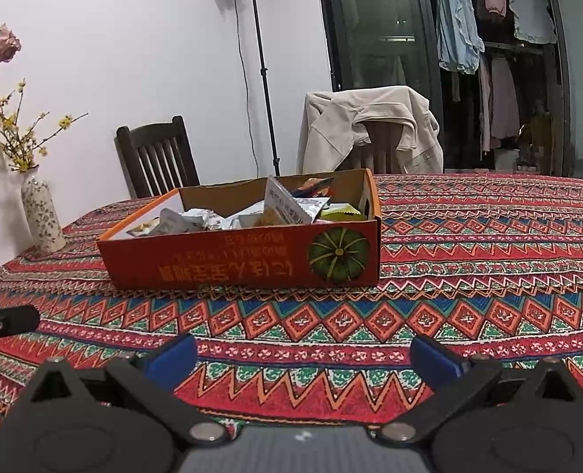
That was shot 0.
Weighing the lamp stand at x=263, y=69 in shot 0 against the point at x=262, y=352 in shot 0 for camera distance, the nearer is the point at x=262, y=352 in shot 0.
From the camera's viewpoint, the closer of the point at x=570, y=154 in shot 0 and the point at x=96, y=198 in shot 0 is the point at x=96, y=198 in shot 0.
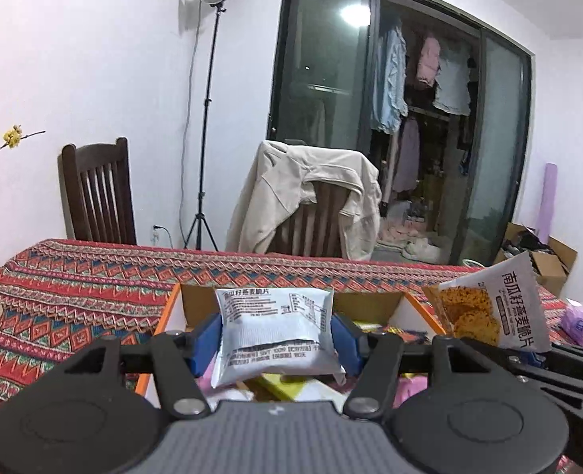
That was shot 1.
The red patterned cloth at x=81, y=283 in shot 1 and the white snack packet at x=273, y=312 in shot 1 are 0.47 m apart.
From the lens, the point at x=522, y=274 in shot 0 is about 0.28 m away.
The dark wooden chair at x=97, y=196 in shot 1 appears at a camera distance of 0.81 m.
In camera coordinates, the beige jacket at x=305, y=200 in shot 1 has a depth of 1.18 m.
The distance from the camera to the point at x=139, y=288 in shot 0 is 0.37 m.
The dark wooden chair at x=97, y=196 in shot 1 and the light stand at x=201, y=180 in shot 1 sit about 0.93 m from each other.
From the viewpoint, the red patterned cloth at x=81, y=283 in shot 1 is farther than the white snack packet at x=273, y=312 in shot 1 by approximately 0.29 m.
